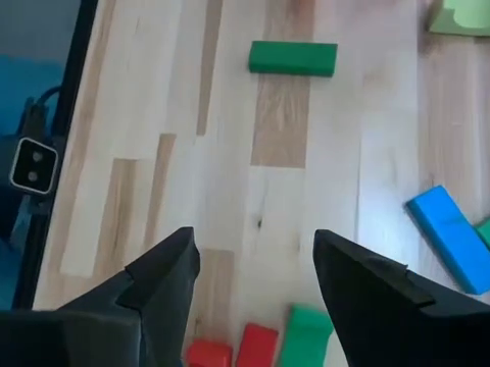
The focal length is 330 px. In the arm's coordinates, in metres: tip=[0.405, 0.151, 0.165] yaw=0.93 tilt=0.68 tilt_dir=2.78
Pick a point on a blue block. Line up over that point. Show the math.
Blue block: pixel (450, 237)
Spot straight below the gripper: (283, 267)
Error right in the image ~ 0.118 m
Error up in the image ~ 0.019 m
Image right, in the arm's axes = (cos(yaw), sin(yaw)) = (cos(0.93), sin(0.93)) = (0.598, 0.802)
Image up, in the arm's axes = (-sin(yaw), cos(yaw)) = (-0.802, 0.598)
Move = error right * image right + error up * image up = 0.118 * (0.598, 0.802) + 0.019 * (-0.802, 0.598) = (0.055, 0.106) m
Goal = tip + move = (0.405, 0.151) + (0.055, 0.106) = (0.460, 0.257) m
Length of the move = sqrt(0.055**2 + 0.106**2) = 0.119 m
Lined up already (within 0.02 m)? 0.119 >= 0.02, so no
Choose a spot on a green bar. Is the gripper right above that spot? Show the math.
Green bar: pixel (293, 58)
Spot straight below the gripper: (283, 267)
Error right in the image ~ 0.017 m
Error up in the image ~ 0.175 m
Image right, in the arm's axes = (cos(yaw), sin(yaw)) = (cos(0.93), sin(0.93)) = (0.598, 0.802)
Image up, in the arm's axes = (-sin(yaw), cos(yaw)) = (-0.802, 0.598)
Move = error right * image right + error up * image up = 0.017 * (0.598, 0.802) + 0.175 * (-0.802, 0.598) = (-0.130, 0.118) m
Goal = tip + move = (0.405, 0.151) + (-0.130, 0.118) = (0.275, 0.269) m
Length of the move = sqrt((-0.130)**2 + 0.118**2) = 0.176 m
Lined up (within 0.02 m)? 0.176 >= 0.02, so no
